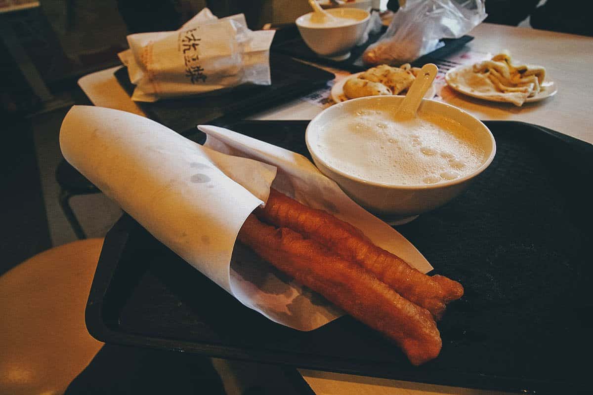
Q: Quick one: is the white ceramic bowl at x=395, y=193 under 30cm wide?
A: Yes.
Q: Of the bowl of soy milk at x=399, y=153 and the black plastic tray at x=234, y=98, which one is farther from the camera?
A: The black plastic tray.
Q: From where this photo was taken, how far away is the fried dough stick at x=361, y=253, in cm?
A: Approximately 27cm.
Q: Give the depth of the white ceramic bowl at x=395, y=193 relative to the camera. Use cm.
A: Approximately 27cm.
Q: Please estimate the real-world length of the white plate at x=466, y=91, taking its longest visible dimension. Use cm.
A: Approximately 14cm.
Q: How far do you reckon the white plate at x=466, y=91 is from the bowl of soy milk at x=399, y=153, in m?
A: Approximately 0.26m.
